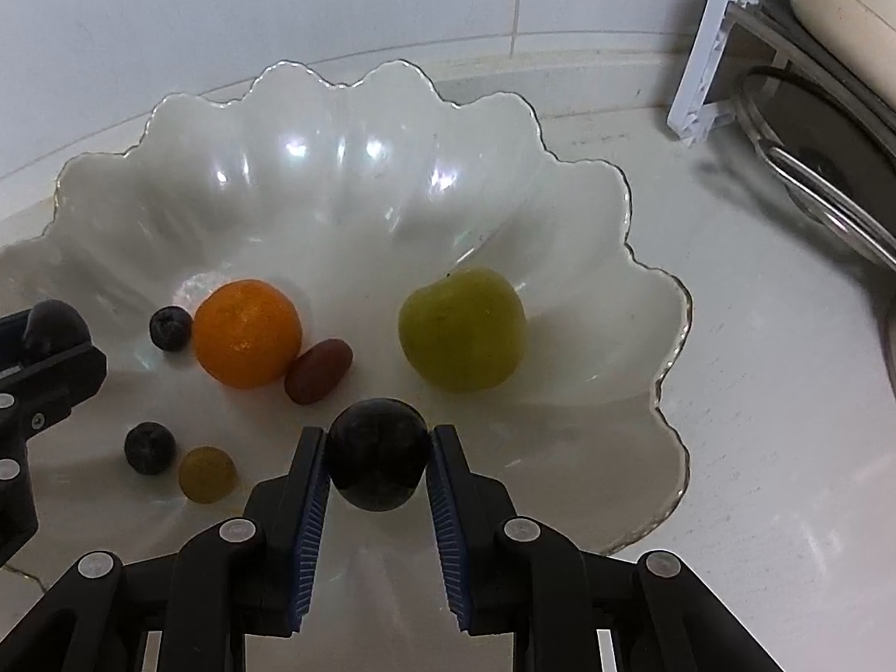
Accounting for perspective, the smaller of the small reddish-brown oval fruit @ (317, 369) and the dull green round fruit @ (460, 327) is the small reddish-brown oval fruit.
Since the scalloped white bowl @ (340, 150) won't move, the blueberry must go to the right in the image to meet it.
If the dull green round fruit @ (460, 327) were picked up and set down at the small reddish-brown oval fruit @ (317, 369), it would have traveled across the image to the left.
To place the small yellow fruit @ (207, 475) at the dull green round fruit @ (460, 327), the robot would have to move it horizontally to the right in the image.
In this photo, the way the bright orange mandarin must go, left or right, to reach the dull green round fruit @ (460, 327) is right.
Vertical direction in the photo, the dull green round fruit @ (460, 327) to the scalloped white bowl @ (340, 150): up.
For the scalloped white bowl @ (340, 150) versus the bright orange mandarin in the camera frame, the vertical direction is up.
